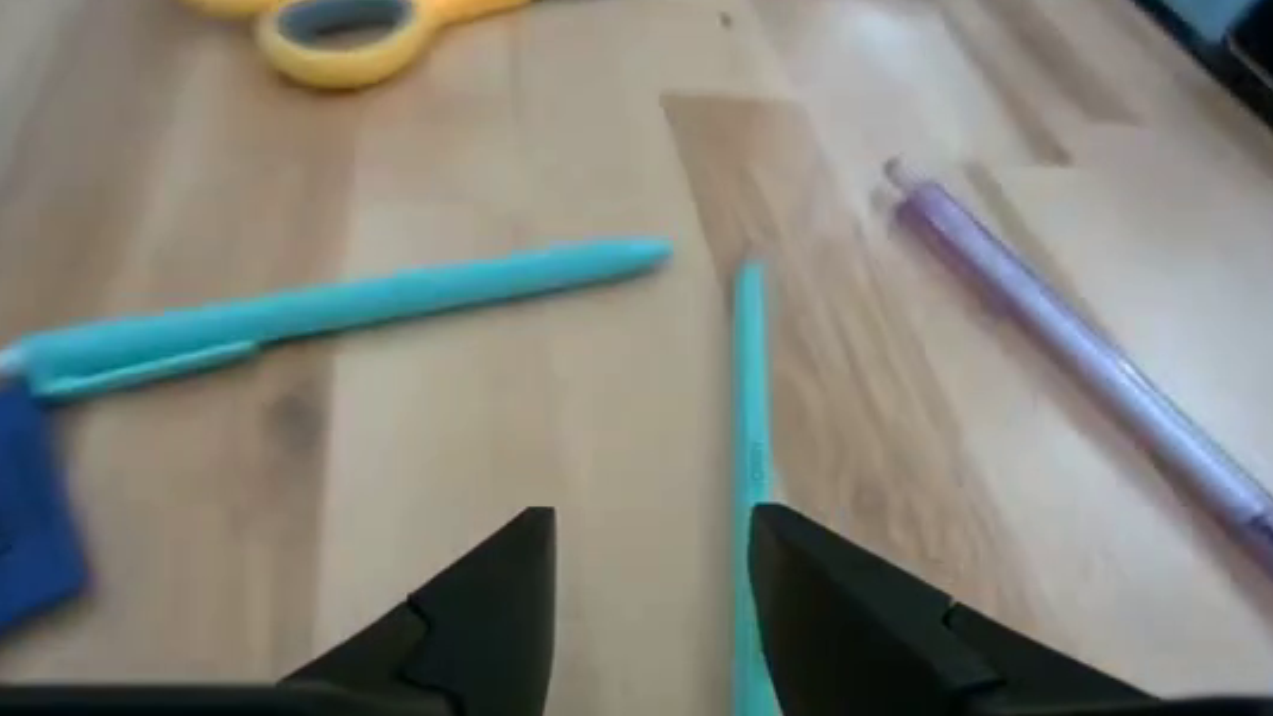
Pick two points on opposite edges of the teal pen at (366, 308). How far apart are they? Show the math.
True size ≈ 13.8 cm
Edge pixels: (0, 375), (670, 253)
Size in pixels = √((670 − 0)² + (375 − 253)²) = 681 px
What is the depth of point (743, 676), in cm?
12.9
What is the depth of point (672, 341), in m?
0.17
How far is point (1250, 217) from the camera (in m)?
0.24
